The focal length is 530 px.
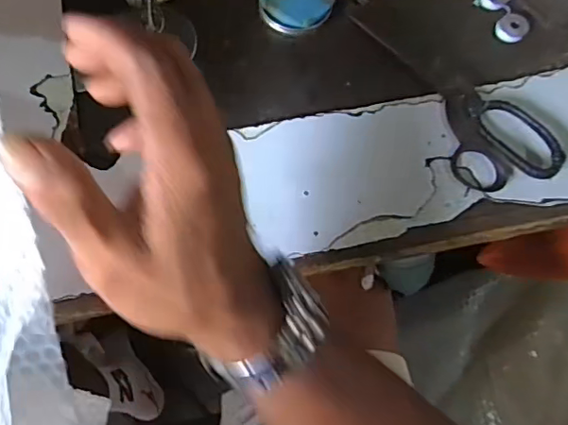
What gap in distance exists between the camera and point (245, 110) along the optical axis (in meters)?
0.391

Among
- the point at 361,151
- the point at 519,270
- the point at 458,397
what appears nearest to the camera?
the point at 361,151

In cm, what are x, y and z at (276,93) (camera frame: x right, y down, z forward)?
(-0.9, -9.0, 39.9)

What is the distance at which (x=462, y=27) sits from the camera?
0.436 m

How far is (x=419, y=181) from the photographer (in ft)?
1.290

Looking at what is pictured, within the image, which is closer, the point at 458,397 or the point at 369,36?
the point at 369,36

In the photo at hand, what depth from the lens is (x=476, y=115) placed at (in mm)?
406

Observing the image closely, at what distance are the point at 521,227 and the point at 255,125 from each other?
193 millimetres

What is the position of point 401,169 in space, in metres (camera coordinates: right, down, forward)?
(0.075, -0.032, 0.394)

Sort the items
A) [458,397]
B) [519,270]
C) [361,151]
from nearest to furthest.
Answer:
[361,151], [519,270], [458,397]

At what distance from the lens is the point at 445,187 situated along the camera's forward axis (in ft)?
1.296

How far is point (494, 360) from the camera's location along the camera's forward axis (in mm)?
952

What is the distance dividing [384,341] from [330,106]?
286 mm

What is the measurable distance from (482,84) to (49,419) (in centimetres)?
37.9

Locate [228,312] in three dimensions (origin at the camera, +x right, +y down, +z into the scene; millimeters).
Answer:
(-26, 42, 236)

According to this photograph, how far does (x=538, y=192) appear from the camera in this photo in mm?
403

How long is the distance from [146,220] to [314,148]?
0.659 ft

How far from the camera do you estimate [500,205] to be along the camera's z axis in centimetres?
40.0

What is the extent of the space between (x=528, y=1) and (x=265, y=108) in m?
0.222

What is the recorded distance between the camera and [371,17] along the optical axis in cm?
42.4

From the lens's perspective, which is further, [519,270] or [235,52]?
[519,270]

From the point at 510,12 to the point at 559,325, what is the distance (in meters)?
0.613
